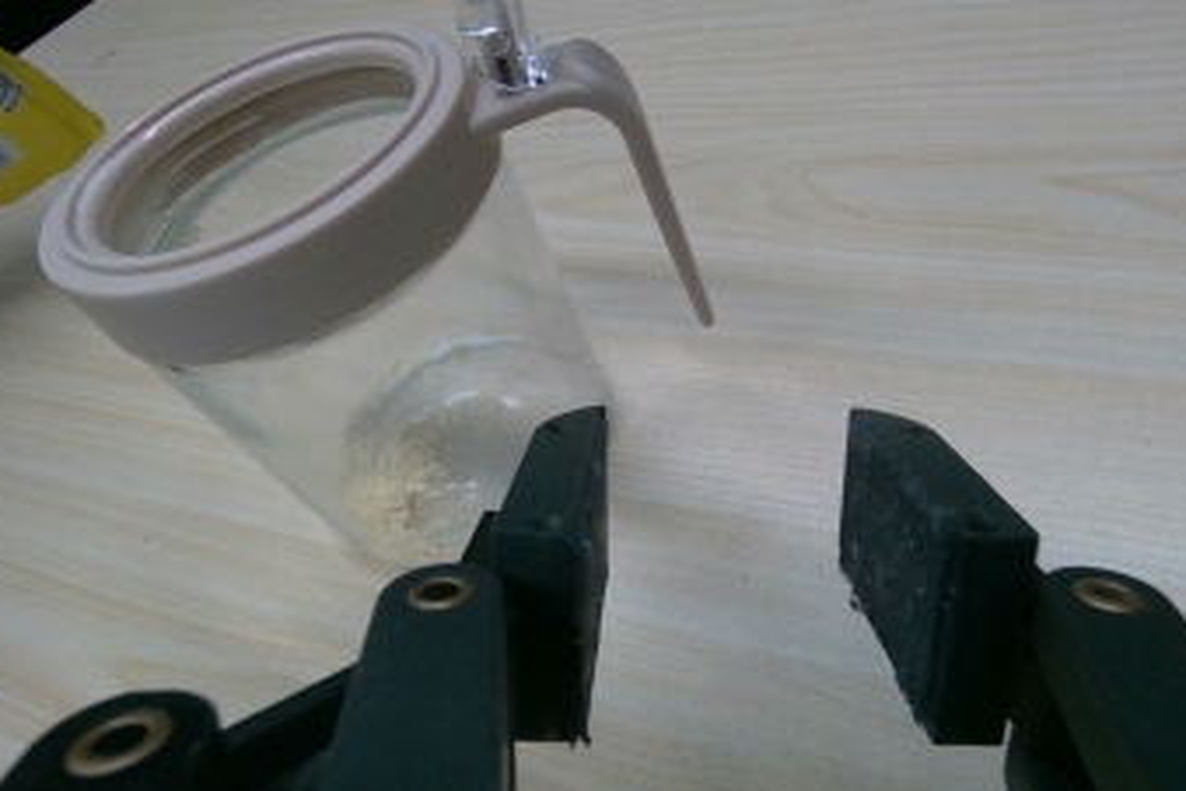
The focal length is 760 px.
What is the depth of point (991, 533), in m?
0.07
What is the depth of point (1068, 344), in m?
0.18
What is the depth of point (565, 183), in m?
0.27
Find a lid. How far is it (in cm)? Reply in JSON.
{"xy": [292, 131], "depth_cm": 16.3}
